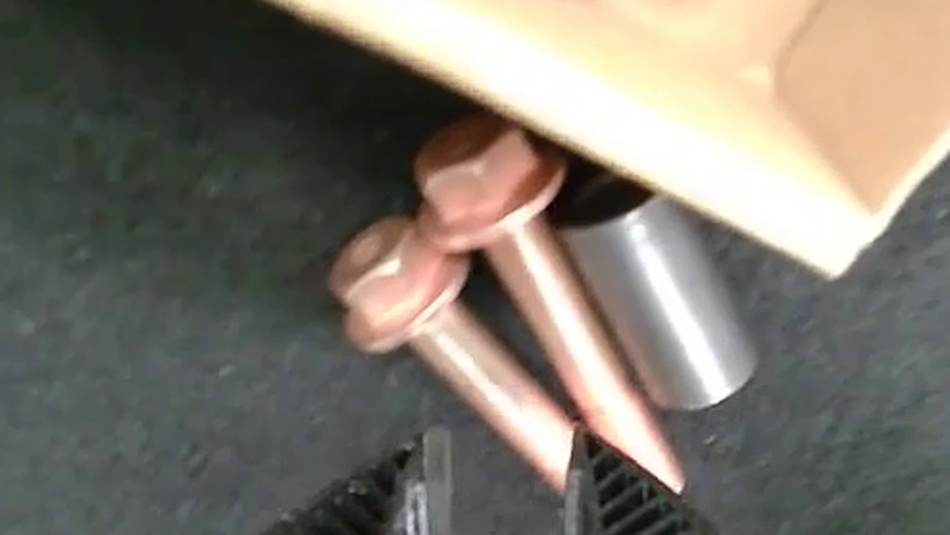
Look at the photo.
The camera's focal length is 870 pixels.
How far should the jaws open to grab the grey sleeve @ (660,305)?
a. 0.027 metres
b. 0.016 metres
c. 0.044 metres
b.
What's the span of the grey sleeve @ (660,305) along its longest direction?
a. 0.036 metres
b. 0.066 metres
a.
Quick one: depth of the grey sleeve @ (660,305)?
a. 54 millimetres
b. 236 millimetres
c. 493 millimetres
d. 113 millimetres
d.
